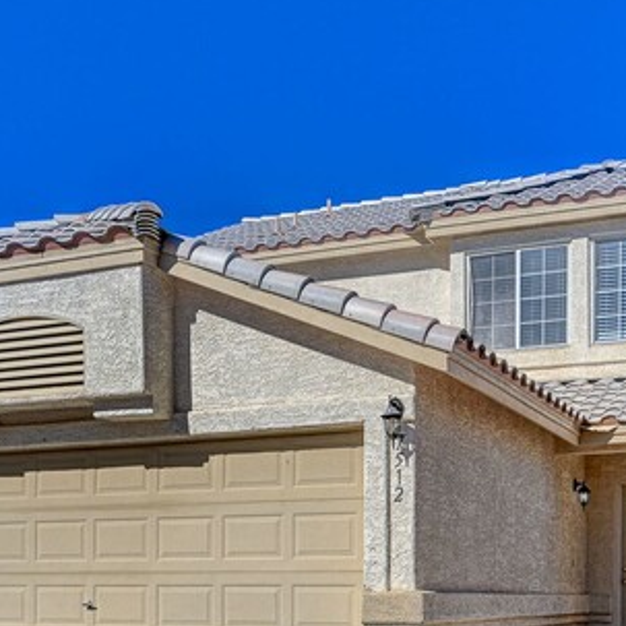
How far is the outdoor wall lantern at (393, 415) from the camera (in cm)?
880.5
